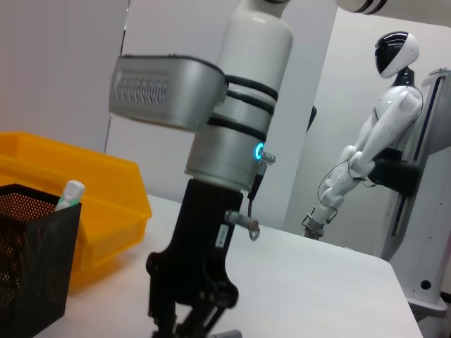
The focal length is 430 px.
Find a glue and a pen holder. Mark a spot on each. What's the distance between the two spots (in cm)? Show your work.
Glue: at (69, 193), depth ≈ 36.3 cm
Pen holder: at (31, 260), depth ≈ 33.1 cm
Gap across the image ≈ 5.2 cm
Depth gap = 36.3 - 33.1 = 3.2 cm
Distance = √(gap across the image² + depth gap²) = √(5.2² + 3.2²) = 6.1 cm
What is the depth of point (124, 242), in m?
0.503
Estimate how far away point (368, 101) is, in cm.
240.6
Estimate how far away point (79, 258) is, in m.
0.425
